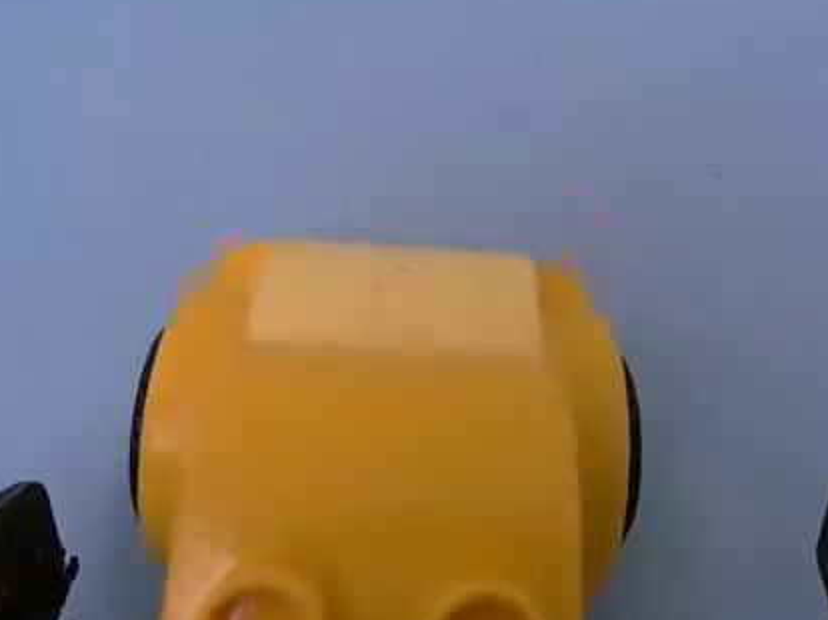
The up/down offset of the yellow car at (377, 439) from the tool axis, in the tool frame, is 2 cm up.
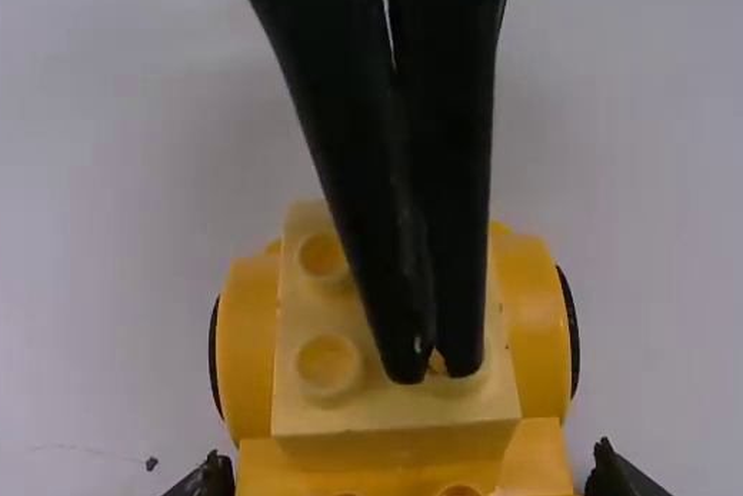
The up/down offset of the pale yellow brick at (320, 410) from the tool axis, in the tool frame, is 3 cm up.
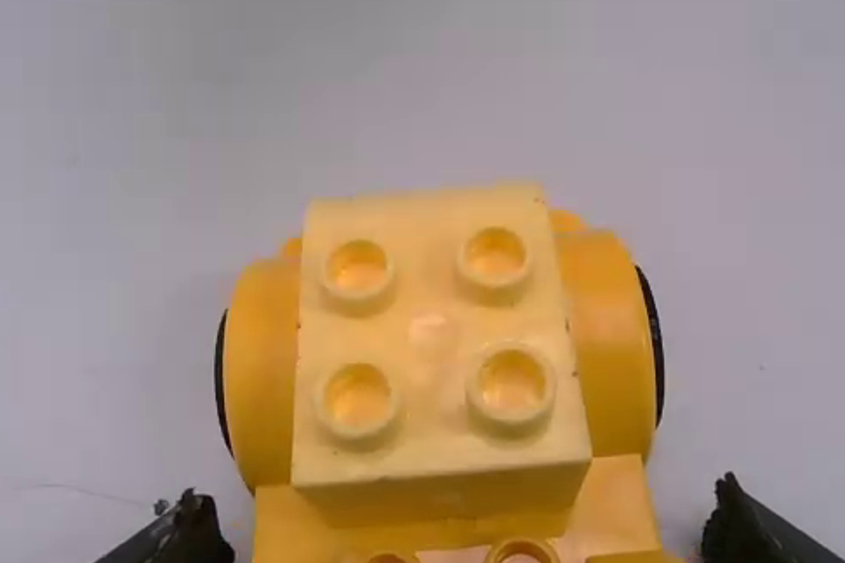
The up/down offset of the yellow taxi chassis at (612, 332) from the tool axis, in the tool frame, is 3 cm up.
